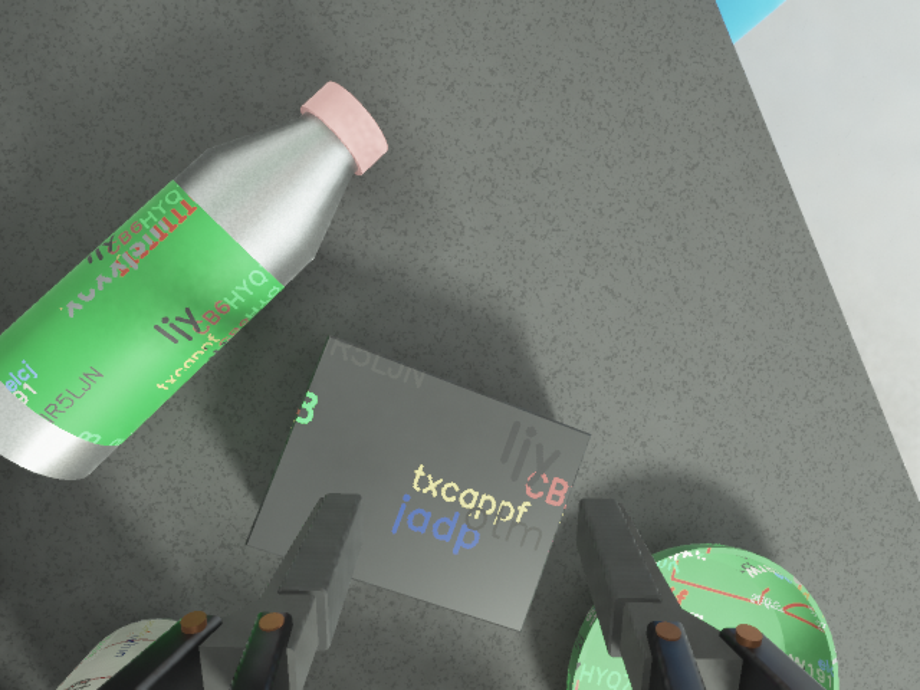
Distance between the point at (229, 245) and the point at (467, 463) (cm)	11 cm
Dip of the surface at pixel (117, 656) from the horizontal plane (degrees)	90°
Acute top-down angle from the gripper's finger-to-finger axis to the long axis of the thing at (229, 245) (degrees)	46°
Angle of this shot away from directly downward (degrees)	10°
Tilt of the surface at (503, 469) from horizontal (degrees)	0°
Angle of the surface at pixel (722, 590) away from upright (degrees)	90°
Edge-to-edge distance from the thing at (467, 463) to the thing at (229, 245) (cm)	2 cm
